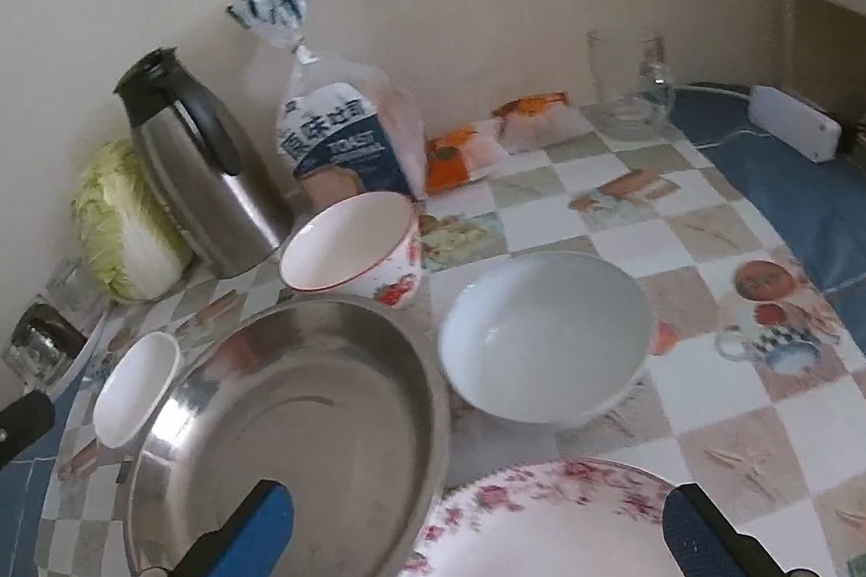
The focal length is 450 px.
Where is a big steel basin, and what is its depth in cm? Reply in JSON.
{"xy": [299, 459], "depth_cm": 25.3}
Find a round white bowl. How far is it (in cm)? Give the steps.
Location: (544, 335)
Edges: (440, 325), (650, 349)
Apparent size = sqrt((650 - 440)^2 + (349 - 325)^2) = 211 px
True size ≈ 11.4 cm
Distance = focal length * true size / apparent size = 450 * 11.4 / 211 = 24.3 cm
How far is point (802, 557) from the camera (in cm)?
16.7
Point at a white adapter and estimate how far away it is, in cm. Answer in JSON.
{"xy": [796, 120], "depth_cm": 33.8}
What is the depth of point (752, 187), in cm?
33.3
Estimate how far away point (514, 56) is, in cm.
45.7
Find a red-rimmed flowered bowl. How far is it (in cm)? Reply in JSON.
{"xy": [354, 258], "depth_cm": 37.7}
